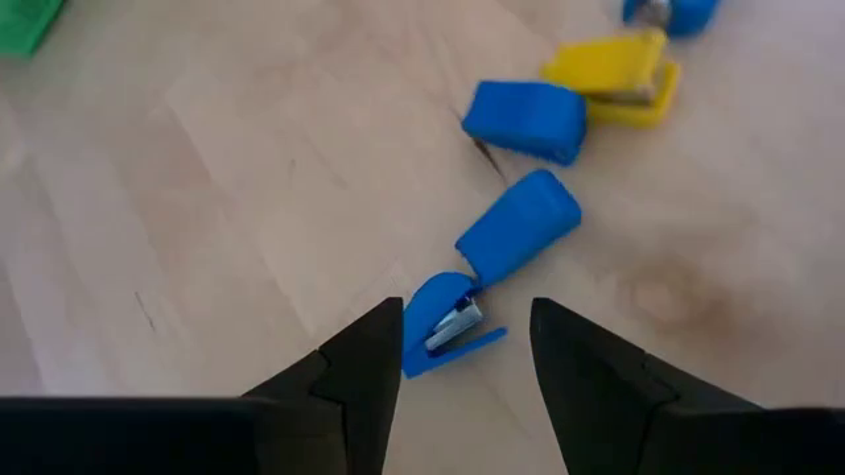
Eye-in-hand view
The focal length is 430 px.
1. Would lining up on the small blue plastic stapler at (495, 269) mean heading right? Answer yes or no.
yes
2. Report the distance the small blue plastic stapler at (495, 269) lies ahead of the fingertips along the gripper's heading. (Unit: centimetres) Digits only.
2.8
